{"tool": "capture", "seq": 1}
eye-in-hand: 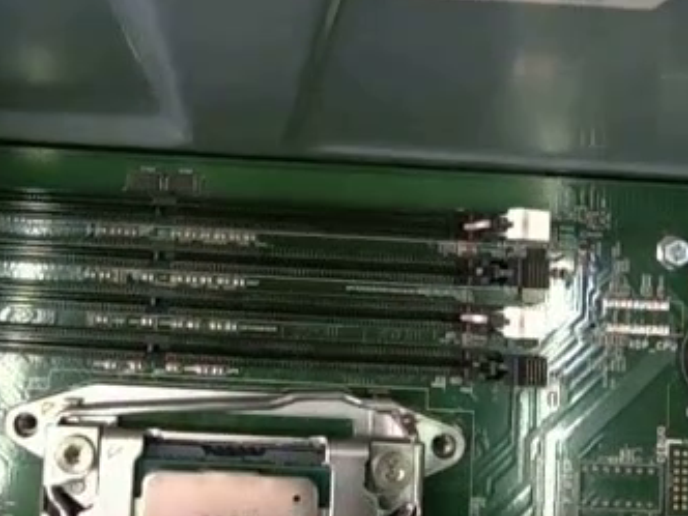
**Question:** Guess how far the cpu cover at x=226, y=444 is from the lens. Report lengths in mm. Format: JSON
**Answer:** {"result_mm": 181}

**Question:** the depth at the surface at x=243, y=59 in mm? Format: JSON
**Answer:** {"result_mm": 114}

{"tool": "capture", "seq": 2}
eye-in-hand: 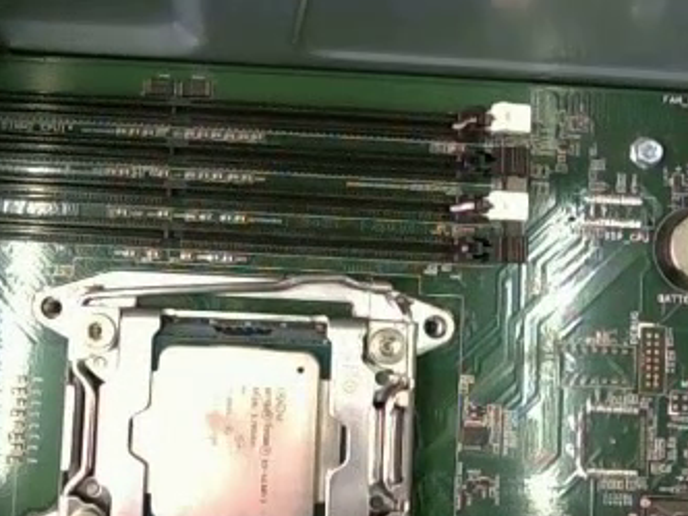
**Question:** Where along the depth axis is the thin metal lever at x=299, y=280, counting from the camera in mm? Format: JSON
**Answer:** {"result_mm": 200}

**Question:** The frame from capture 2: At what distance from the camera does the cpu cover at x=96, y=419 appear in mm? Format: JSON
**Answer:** {"result_mm": 192}

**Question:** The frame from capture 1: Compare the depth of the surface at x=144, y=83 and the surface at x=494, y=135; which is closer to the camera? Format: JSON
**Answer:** {"result": "surface at x=144, y=83"}

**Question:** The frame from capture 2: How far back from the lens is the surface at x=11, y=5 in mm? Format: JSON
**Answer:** {"result_mm": 176}

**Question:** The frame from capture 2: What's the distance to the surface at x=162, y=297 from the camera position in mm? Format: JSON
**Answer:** {"result_mm": 198}

